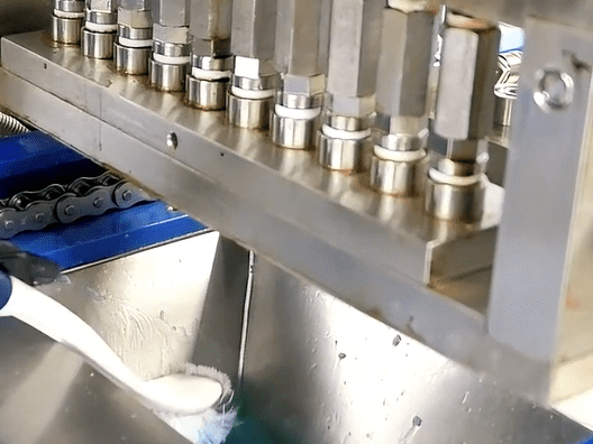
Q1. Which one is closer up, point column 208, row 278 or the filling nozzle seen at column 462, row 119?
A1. Should be the filling nozzle seen at column 462, row 119.

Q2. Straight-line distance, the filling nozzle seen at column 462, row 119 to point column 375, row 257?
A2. Straight line: 9.4 centimeters.

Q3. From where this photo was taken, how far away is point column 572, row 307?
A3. Around 87.6 centimeters.

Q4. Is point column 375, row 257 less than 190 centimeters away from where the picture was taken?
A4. yes

